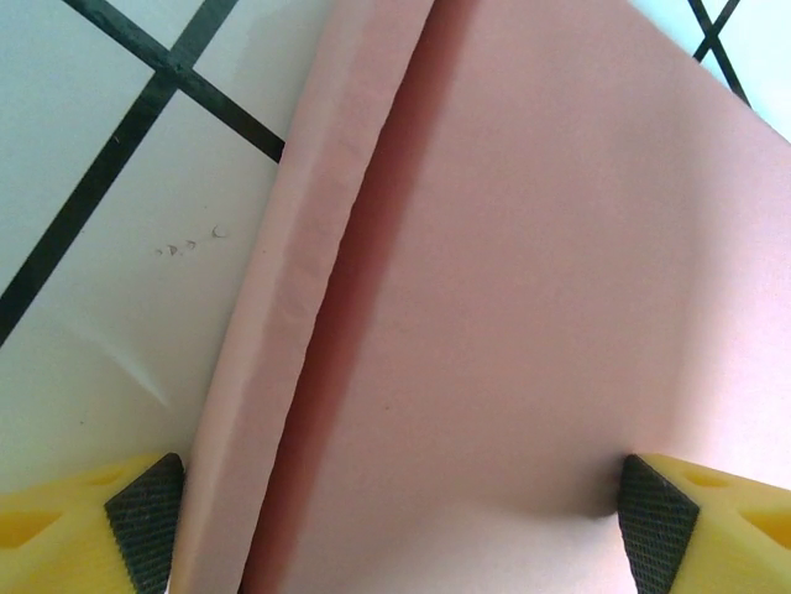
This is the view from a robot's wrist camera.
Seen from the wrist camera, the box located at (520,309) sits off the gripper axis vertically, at 1.0 inches up.
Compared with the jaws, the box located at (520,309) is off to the right.
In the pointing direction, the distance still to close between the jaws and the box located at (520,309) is 0.8 inches.
